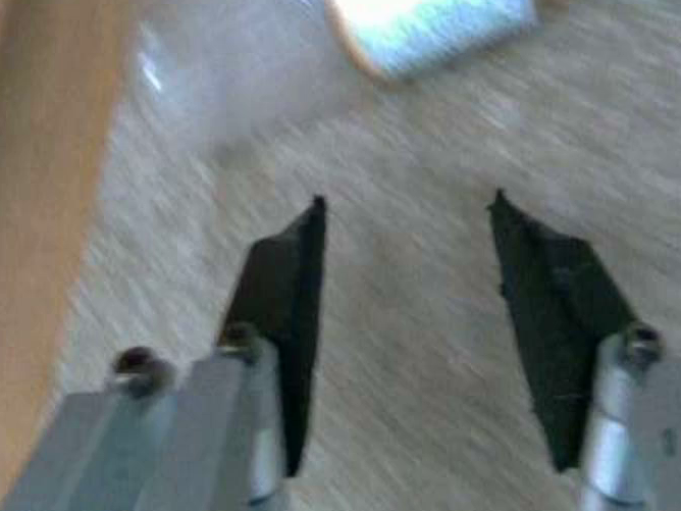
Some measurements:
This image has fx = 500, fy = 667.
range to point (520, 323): 11cm
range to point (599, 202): 14cm
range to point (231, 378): 8cm
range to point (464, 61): 17cm
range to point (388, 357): 17cm
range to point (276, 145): 20cm
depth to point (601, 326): 9cm
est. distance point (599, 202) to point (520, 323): 5cm
